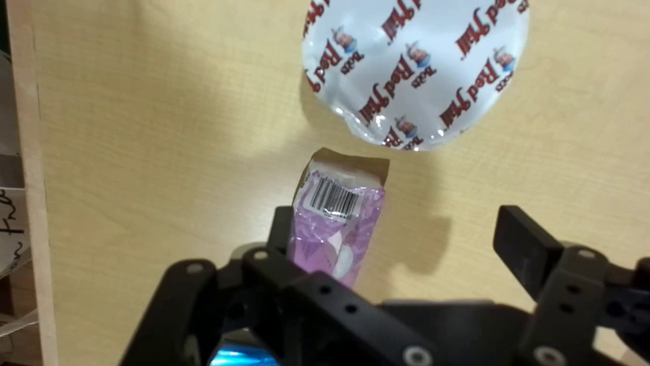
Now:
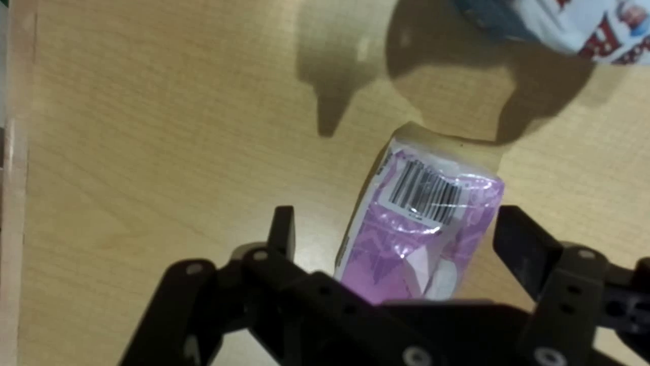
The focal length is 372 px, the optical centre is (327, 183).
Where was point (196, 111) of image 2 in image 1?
[168, 147]
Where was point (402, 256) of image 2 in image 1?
[322, 241]
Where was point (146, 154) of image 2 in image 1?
[135, 178]
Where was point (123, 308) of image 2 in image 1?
[132, 285]
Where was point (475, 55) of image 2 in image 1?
hidden
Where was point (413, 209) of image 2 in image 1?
[326, 210]
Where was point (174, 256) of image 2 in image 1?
[165, 247]
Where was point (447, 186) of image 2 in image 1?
[348, 193]
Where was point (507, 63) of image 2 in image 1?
hidden
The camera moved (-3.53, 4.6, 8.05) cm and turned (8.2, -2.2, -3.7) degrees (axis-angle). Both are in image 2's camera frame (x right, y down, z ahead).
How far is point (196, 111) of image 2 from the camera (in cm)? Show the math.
In image 1: (168, 147)
Lens distortion: small
Corrected for the turn = (168, 147) rotated by (-8.2, 2.2, 3.7) degrees = (186, 191)
Disparity in y = 191 - 111 = 80 px
Pixels from centre = 191 - 183 = 8 px
Depth = (focal length × move down - pixels from centre × move ahead) / disparity = (372 × 4.6 - 8 × 8.05) / 80 = (1711.2 - 64.4) / 80 = 1646.8 / 80 = 20.6 cm
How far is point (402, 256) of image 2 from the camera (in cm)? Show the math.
In image 1: (322, 241)
Lens distortion: small
Corrected for the turn = (322, 241) rotated by (-8.2, 2.2, 3.7) degrees = (331, 297)
Disparity in x = 331 - 402 = -71 px
Pixels from centre = 331 - 327 = 4 px
Depth = (focal length × move right - pixels from centre × move ahead) / disparity = (372 × (-3.53) - 4 × 8.05) / (-71) = (-1313.16 - 32.2) / (-71) = -1345.36 / (-71) = 18.9 cm
